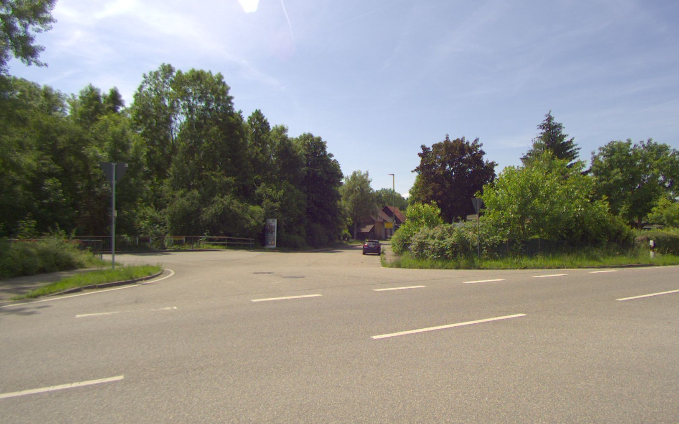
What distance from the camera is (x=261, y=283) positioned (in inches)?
425

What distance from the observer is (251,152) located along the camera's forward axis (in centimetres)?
4536

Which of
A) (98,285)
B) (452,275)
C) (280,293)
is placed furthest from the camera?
(452,275)

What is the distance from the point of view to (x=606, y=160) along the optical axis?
2499 inches

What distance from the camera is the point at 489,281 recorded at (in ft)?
35.6

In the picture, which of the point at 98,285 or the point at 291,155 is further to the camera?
the point at 291,155

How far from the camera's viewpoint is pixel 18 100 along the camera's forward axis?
16.1 m

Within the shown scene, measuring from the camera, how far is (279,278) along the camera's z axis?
1196 centimetres

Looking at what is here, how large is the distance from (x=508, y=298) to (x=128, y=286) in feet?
28.7

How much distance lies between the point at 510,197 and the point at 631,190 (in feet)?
185

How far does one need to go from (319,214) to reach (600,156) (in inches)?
1869

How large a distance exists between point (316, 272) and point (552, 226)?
494 inches

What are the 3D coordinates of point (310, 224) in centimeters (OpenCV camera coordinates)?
(-355, 158, 5165)

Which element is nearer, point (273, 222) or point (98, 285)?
point (98, 285)

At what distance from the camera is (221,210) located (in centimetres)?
3796

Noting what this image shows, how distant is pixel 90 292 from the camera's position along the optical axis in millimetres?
9298

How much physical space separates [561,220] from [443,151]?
2849cm

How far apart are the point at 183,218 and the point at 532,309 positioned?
35425 mm

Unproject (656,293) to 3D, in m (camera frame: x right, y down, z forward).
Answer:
(6.83, 1.67, 8.49)

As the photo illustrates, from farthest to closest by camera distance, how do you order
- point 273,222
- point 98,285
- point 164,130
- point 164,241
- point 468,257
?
point 164,130 → point 273,222 → point 164,241 → point 468,257 → point 98,285

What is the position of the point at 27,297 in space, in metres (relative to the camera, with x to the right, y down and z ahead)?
(-6.35, 1.68, 8.67)

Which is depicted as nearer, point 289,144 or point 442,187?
point 442,187

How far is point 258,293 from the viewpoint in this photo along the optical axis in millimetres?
9017
